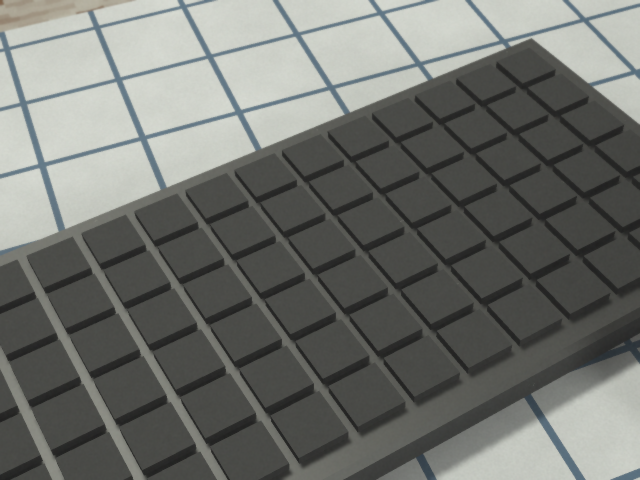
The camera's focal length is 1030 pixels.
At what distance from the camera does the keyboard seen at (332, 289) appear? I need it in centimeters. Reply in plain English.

Roughly 32.0 cm from the viewpoint.

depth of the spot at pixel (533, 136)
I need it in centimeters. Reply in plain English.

Estimated at 36.6 cm.

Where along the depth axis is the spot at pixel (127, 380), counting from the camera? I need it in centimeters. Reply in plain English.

The spot at pixel (127, 380) sits about 29.8 cm away.

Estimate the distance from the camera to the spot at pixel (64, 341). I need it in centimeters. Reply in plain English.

It's 31.2 cm away.

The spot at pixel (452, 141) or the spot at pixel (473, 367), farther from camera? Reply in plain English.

The spot at pixel (452, 141) is farther.

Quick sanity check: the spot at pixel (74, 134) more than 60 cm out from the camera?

No

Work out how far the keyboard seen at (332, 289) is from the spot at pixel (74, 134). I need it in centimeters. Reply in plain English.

Just about 13.8 cm.

